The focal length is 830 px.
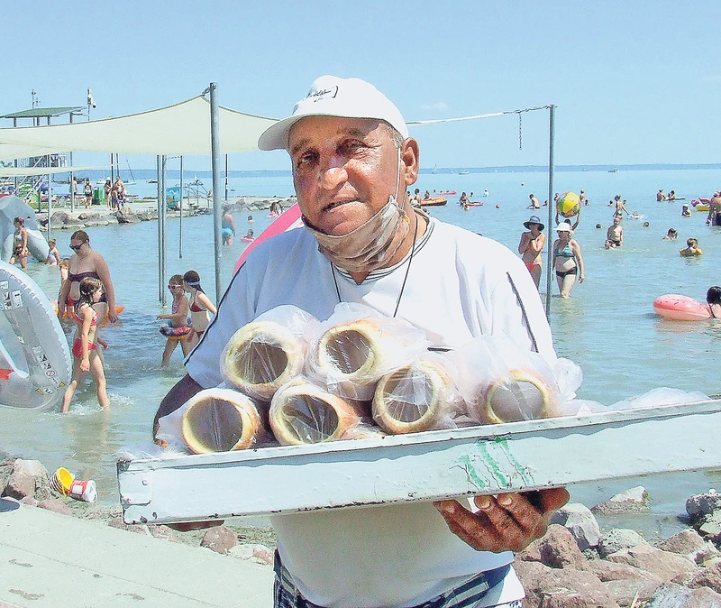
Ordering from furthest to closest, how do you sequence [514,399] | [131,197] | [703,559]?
[131,197], [703,559], [514,399]

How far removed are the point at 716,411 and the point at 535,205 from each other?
50.1 meters

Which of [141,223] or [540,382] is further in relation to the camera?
[141,223]

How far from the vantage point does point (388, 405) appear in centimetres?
153

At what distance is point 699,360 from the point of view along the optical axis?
1127 centimetres

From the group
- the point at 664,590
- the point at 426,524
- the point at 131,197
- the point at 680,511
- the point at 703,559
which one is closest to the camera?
the point at 426,524

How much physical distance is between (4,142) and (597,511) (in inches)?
333

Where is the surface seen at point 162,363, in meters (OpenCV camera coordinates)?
(-2.53, 0.75, 10.55)

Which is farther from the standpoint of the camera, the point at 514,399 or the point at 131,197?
the point at 131,197

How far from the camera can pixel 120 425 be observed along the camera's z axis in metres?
8.09

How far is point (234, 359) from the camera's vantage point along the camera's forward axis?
161 cm

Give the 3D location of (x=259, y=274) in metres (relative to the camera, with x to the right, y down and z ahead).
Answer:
(-0.25, -0.07, 2.00)

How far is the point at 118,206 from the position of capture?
42.7 metres

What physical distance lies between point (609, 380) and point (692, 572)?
19.2ft

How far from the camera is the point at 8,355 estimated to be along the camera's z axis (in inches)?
237

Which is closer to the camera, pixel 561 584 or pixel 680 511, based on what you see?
pixel 561 584

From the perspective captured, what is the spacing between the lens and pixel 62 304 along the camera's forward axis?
10586mm

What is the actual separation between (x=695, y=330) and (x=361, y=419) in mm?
12878

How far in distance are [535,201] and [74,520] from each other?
46480 millimetres

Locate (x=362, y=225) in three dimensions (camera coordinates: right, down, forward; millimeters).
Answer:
(5, -170, 1782)

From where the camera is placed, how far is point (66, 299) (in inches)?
415

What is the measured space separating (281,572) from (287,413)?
624 millimetres

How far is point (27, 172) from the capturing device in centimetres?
1833
